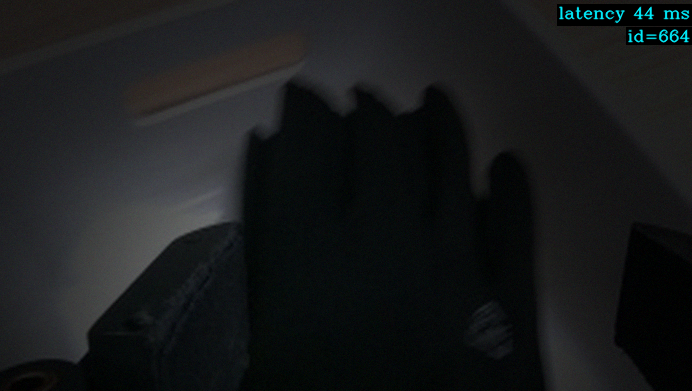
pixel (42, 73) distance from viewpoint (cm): 19.4
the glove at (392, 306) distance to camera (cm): 21.6
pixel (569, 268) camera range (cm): 22.9
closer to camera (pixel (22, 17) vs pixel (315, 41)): pixel (315, 41)
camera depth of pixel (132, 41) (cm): 19.9
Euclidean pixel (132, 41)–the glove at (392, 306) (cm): 12.8
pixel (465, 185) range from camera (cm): 24.2
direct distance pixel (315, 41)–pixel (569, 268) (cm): 13.6
